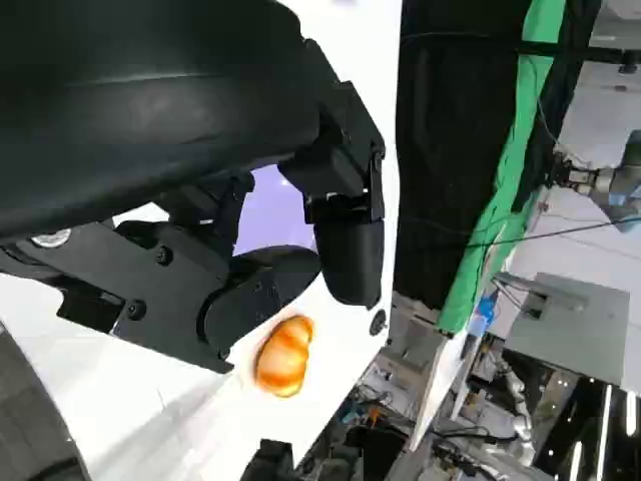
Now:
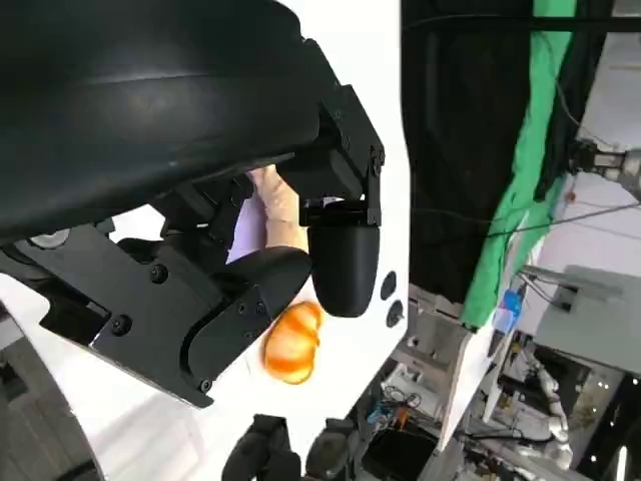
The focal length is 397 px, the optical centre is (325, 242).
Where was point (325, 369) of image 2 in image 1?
[313, 380]
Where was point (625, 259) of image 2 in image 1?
[591, 267]
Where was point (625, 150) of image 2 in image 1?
[597, 168]
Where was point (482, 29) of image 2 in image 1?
[472, 48]
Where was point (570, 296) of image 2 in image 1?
[540, 303]
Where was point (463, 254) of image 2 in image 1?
[443, 262]
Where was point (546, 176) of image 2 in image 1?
[523, 189]
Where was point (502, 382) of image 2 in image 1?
[470, 381]
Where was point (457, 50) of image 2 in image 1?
[446, 66]
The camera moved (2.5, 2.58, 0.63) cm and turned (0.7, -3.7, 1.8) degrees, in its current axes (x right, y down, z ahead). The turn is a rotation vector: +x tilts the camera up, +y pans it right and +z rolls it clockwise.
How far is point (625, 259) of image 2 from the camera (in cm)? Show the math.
In image 1: (591, 267)
Lens distortion: small
With the camera's turn undone = (591, 267) rotated by (-0.7, 3.7, -1.8) degrees = (631, 264)
Disparity in x = 631 - 625 = 6 px, too small to triangulate
Depth ~ 168.1 cm
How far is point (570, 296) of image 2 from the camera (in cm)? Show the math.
In image 1: (540, 303)
Lens distortion: small
With the camera's turn undone = (540, 303) rotated by (-0.7, 3.7, -1.8) degrees = (577, 303)
Disparity in x = 577 - 570 = 7 px, too small to triangulate
Depth ~ 137.5 cm
